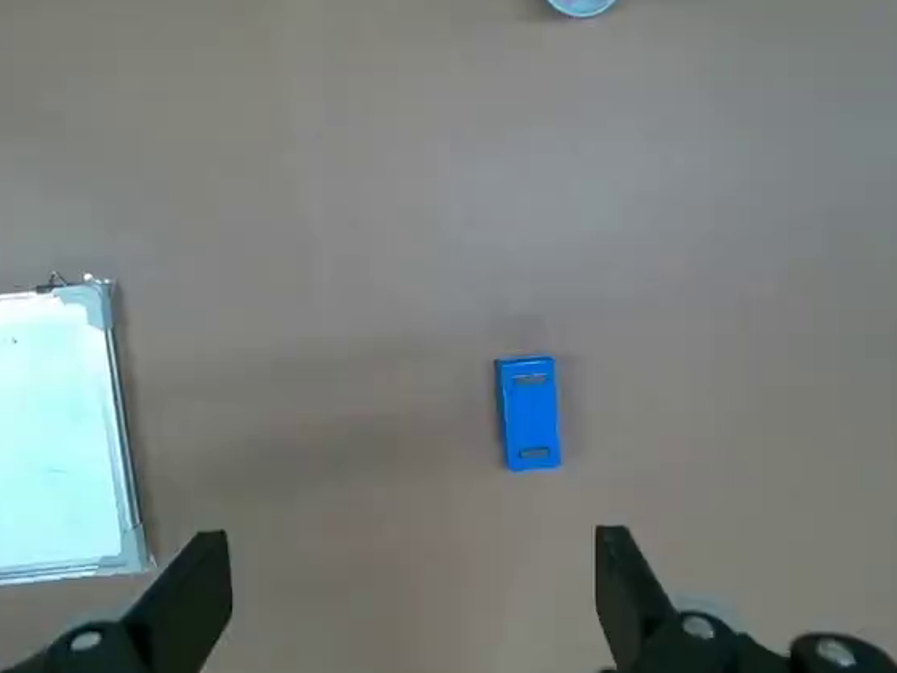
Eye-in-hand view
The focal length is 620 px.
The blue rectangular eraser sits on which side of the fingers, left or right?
My answer: right.
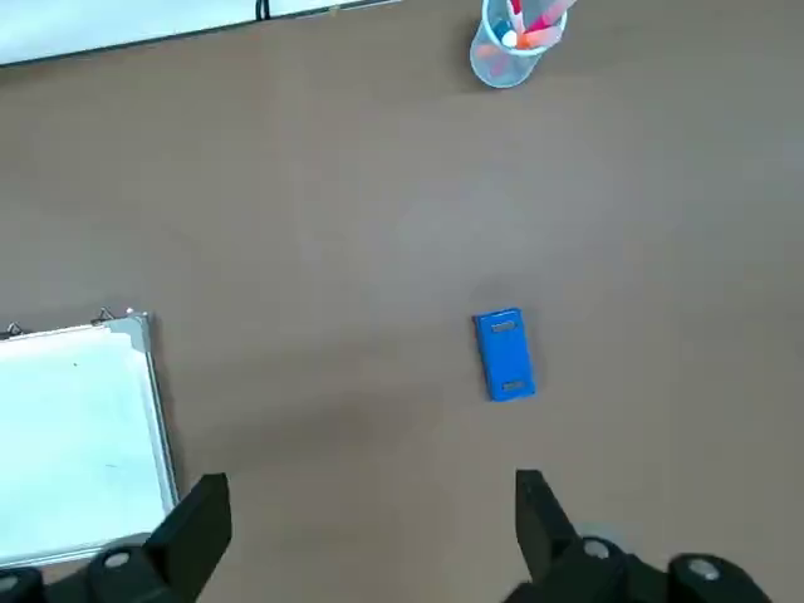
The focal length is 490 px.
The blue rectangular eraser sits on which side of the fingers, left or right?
My answer: right.
